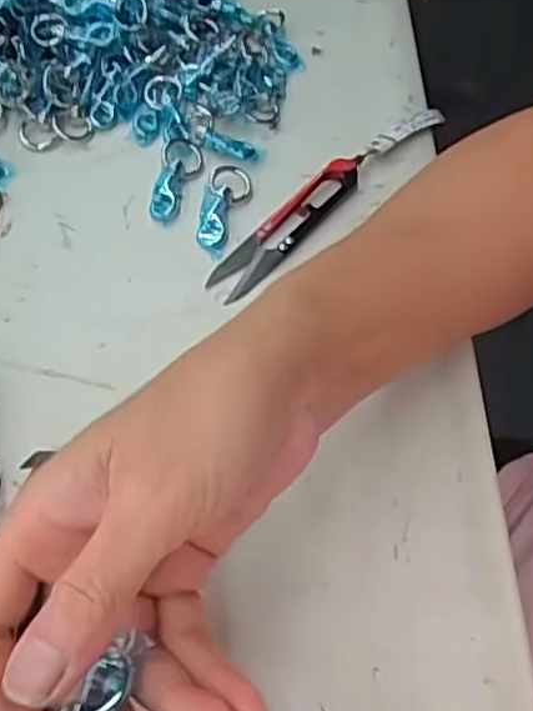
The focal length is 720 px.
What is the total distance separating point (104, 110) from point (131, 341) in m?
0.156

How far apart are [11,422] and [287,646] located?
15.3 cm

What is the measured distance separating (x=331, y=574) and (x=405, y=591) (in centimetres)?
2.9

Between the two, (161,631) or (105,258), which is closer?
(161,631)

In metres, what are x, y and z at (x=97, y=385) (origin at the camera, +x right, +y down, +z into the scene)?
(-0.077, 0.014, 0.329)

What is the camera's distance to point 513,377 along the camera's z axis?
1.481ft

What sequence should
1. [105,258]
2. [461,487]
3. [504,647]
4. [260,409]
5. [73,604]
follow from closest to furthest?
[73,604], [260,409], [504,647], [461,487], [105,258]

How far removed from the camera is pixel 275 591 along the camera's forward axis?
0.897 ft

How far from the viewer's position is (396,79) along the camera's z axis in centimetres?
43.8

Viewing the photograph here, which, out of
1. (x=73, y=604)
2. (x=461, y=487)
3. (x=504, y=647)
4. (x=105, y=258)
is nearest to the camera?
(x=73, y=604)

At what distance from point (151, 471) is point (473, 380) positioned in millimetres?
178

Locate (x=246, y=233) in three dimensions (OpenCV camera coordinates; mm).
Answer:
(-11, -63, 376)

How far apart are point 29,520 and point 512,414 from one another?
1.151ft

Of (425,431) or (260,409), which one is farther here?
(425,431)

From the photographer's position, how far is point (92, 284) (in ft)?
1.179

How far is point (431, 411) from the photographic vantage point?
0.316 metres

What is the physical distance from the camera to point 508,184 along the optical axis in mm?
317

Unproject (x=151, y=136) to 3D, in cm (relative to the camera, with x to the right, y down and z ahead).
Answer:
(-6.5, -12.2, 41.0)

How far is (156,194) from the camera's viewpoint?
38.6cm

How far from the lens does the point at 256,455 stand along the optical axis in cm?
20.9

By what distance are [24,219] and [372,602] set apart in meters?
0.259

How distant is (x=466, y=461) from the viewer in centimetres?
30.6

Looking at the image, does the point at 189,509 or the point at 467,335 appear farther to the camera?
the point at 467,335
